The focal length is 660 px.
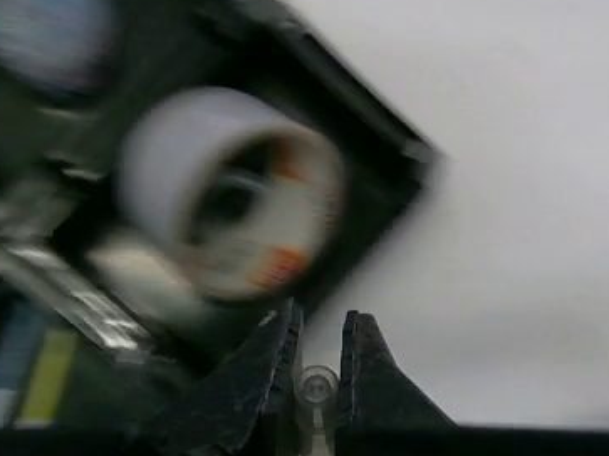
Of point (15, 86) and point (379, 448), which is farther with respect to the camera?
point (15, 86)

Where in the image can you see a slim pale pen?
[314,404]

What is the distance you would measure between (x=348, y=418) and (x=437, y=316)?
11.78 inches

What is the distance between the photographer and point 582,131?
1.325ft

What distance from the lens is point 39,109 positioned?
1.156 ft

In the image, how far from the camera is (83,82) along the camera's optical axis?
1.122 feet

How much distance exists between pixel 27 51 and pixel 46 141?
0.06 m

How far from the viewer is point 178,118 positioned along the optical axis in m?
0.28

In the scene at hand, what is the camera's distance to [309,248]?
31.5 cm

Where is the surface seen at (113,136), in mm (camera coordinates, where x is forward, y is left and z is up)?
(281, 79, 38)

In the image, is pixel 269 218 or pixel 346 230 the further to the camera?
pixel 346 230

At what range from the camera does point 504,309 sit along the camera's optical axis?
38.1 centimetres

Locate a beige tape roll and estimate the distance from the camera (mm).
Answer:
[230, 191], 361 mm

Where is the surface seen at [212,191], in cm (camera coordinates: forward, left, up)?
(36.1, 4.9, 1.9)

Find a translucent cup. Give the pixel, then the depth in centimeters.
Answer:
[34, 10], 31.1 centimeters

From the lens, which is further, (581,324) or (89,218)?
(581,324)

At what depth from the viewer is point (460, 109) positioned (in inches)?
15.43

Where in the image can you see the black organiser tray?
(396,168)

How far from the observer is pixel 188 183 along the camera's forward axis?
25.6cm

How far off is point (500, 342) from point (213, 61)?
0.22 metres

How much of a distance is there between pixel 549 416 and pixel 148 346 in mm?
242
